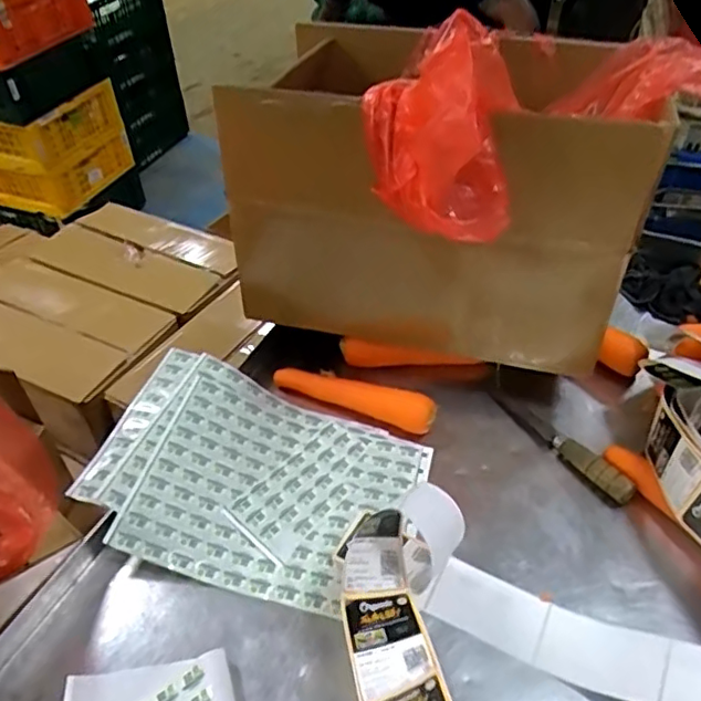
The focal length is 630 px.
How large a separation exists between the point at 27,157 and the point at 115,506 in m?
1.394

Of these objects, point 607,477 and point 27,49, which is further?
point 27,49

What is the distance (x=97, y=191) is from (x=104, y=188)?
2.2 centimetres

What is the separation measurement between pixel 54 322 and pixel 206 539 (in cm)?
67.7

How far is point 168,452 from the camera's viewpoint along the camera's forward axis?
665mm

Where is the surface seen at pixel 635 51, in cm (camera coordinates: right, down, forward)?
(30.8, -32.4, 68.6)

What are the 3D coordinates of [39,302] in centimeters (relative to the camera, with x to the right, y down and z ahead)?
(-55.9, -8.6, 113.7)

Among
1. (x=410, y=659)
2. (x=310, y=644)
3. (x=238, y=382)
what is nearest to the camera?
(x=410, y=659)

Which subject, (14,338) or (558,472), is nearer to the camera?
(558,472)

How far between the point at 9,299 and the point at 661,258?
1.099m

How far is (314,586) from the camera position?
1.992ft

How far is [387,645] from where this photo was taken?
50.3 centimetres

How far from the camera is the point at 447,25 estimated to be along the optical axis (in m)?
0.490

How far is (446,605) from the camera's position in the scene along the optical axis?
592 millimetres

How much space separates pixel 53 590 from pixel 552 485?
1.672 ft

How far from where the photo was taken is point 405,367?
31.54 inches

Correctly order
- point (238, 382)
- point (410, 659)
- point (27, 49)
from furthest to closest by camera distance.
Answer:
point (27, 49) > point (238, 382) > point (410, 659)

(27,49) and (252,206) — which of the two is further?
(27,49)

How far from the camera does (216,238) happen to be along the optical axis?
133.8 cm

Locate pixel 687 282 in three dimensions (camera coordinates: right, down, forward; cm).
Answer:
(46.0, -9.3, 86.6)

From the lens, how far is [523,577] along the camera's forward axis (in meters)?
0.614

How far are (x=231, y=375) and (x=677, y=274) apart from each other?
2.034 feet

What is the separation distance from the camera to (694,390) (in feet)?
2.192
